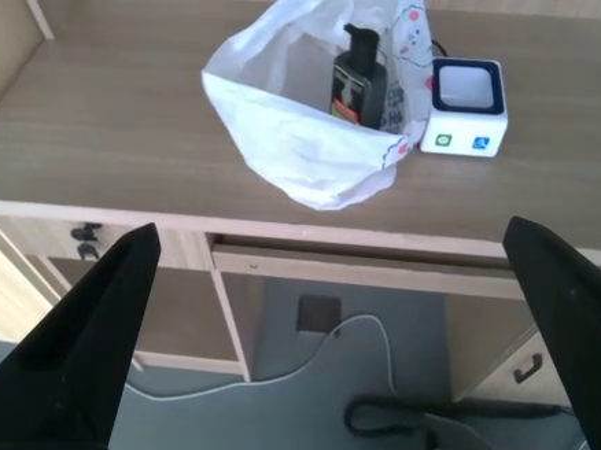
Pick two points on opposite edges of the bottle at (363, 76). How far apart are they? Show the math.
Physical size ≈ 6.3 cm
Edges: (333, 72), (386, 80)
Size in the image = √((386 − 333)² + (80 − 72)²) = 54 px
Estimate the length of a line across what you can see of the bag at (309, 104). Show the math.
Physical size ≈ 24.3 cm
Edges: (213, 104), (430, 104)
Size in the image = 430 − 213 = 217 px
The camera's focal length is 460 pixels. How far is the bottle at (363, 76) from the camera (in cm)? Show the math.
Depth = focal length × physical size ÷ size in the image = 460 × 6.3 ÷ 54 = 53.7 cm
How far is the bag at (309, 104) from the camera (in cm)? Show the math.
Depth = focal length × physical size ÷ size in the image = 460 × 24.3 ÷ 217 = 51.5 cm
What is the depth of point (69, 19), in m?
0.741
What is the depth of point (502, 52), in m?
0.703
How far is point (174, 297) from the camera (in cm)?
112.0
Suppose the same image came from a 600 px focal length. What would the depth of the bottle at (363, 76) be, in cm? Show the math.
Depth = focal length × physical size ÷ size in the image = 600 × 6.3 ÷ 54 = 70.0 cm
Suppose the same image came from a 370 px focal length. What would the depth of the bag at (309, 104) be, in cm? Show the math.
Depth = focal length × physical size ÷ size in the image = 370 × 24.3 ÷ 217 = 41.4 cm
